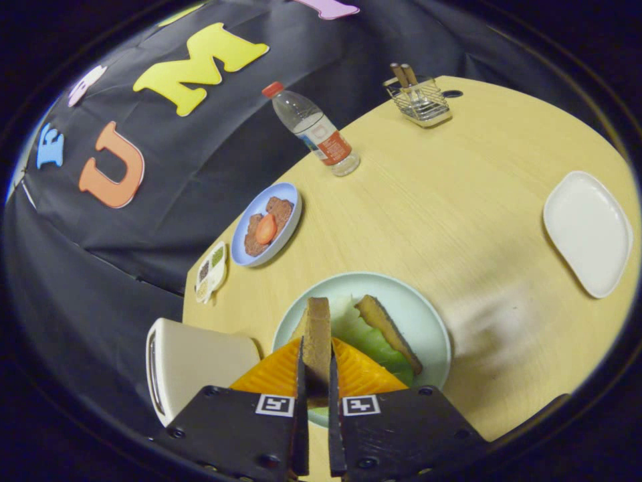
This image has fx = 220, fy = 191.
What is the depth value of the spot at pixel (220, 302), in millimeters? 433 millimeters
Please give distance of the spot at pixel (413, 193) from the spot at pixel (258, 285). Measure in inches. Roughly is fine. 12 inches
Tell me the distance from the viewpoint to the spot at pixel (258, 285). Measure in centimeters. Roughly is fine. 37 centimeters
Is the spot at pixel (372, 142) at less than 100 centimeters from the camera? yes
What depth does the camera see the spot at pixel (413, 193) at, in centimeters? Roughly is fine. 26 centimeters
